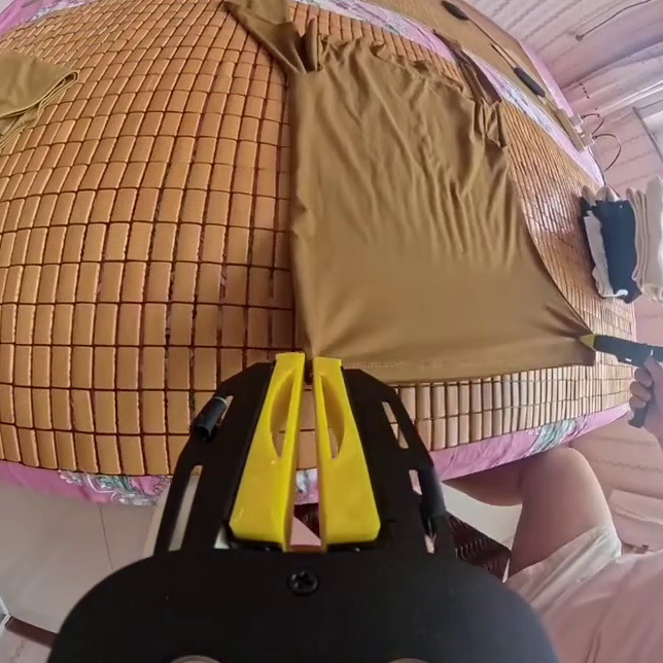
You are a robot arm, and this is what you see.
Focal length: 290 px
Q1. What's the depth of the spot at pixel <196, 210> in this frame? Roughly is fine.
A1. 313 millimeters

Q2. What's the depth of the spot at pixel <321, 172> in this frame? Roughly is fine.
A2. 393 millimeters

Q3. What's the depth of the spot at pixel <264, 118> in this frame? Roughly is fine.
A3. 365 millimeters

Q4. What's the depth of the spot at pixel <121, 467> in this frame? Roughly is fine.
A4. 245 millimeters

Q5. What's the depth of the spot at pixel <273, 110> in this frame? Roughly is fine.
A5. 373 millimeters

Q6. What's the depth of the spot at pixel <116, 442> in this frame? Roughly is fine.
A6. 246 millimeters

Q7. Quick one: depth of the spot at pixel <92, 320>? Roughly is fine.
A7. 254 millimeters

